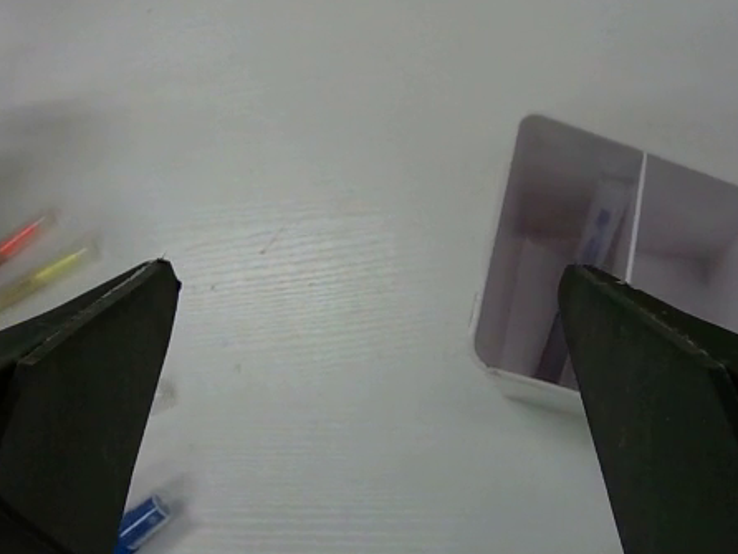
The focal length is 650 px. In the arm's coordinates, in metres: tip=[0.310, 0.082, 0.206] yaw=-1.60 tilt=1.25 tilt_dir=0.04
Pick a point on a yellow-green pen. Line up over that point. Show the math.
Yellow-green pen: pixel (50, 272)
Spot straight below the gripper: (449, 375)
Gap right in the picture ≈ -0.247 m
Gap up in the picture ≈ 0.068 m
Picture right, in the arm's axes = (cos(yaw), sin(yaw)) = (cos(-1.60), sin(-1.60)) = (-0.029, -1.000)
Picture up, in the arm's axes = (-sin(yaw), cos(yaw)) = (1.000, -0.029)
Move = gap right × picture right + gap up × picture up = -0.247 × (-0.029, -1.000) + 0.068 × (1.000, -0.029) = (0.075, 0.245) m
New position = tip + move = (0.310, 0.082) + (0.075, 0.245) = (0.385, 0.327) m
Length of the move = √(0.075² + 0.245²) = 0.256 m
Lined up to begin with (within 0.02 m)? 0.256 ≥ 0.02, so no
